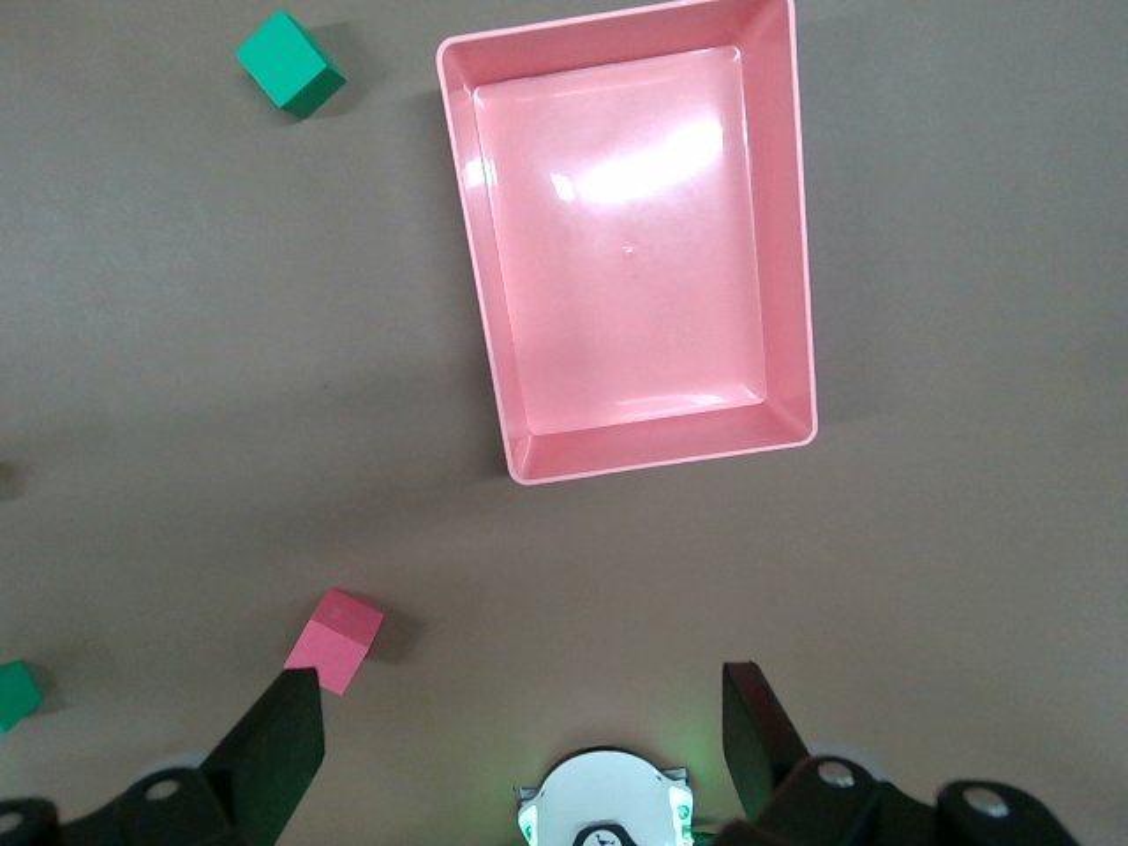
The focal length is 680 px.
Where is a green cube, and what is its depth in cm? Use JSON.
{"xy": [291, 69], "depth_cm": 49.7}
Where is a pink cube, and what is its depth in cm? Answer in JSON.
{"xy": [339, 635], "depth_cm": 61.5}
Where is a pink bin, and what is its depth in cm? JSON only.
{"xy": [628, 150], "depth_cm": 55.8}
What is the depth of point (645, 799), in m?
0.684
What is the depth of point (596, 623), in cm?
68.0
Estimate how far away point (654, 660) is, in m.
0.692
